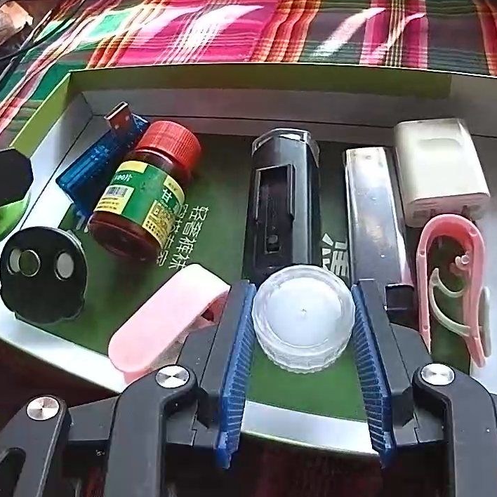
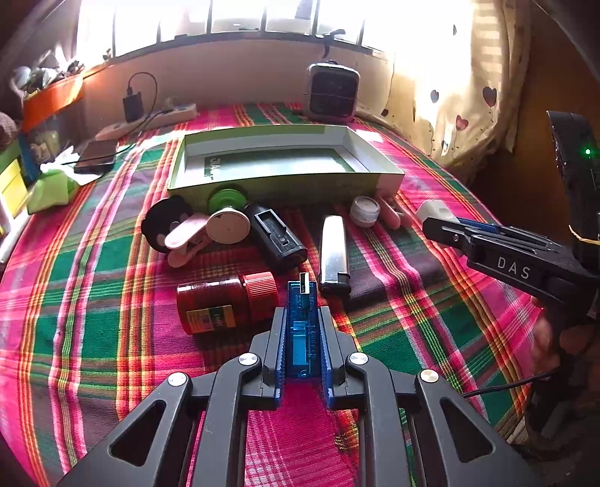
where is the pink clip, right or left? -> left
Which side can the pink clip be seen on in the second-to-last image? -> right
